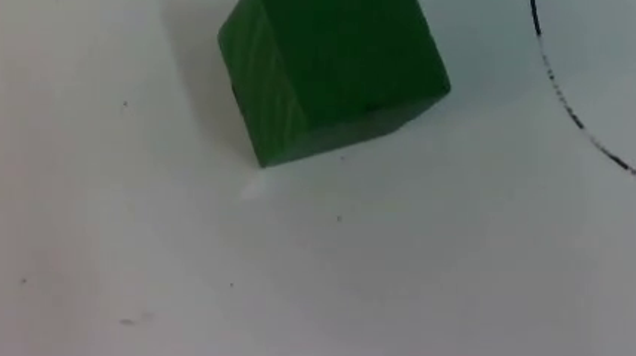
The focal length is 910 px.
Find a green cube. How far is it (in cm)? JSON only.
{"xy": [327, 45], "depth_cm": 26.5}
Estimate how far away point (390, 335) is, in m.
0.290
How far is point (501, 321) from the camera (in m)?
0.307
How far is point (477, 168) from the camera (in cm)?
32.8
